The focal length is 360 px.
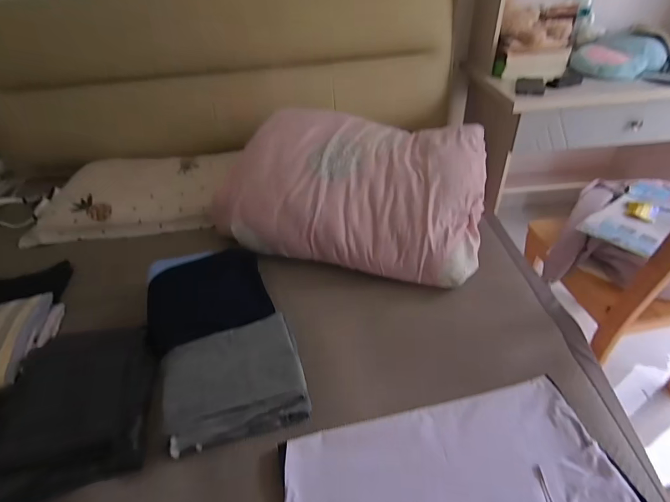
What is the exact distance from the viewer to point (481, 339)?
2.272 feet

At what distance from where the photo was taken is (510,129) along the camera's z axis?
117.5 cm

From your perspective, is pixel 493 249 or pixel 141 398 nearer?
pixel 141 398

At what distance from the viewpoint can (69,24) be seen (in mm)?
1345

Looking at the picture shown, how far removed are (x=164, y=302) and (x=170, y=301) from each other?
13mm

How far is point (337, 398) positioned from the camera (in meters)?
0.710

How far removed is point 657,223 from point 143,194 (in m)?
1.516

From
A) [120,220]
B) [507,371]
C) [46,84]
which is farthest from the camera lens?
[46,84]

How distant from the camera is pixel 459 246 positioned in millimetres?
837

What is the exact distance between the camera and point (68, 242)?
3.674 feet

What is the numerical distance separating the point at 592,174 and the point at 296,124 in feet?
4.852

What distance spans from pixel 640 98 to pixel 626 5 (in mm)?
690

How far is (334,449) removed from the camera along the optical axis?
60.1 cm

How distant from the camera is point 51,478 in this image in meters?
0.580

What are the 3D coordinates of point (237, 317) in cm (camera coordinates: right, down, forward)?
(-27.3, 18.6, 102.1)

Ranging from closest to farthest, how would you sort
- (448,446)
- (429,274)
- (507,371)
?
(448,446) < (507,371) < (429,274)

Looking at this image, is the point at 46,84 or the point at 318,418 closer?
the point at 318,418

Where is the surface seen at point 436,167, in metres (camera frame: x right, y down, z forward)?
(0.252, -0.207, 0.900)

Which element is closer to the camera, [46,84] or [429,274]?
[429,274]

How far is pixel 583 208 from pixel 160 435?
3.886 feet

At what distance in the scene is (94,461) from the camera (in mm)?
595

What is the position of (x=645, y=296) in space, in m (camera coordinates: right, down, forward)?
(0.665, 0.097, 0.778)

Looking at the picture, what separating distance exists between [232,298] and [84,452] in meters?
0.475
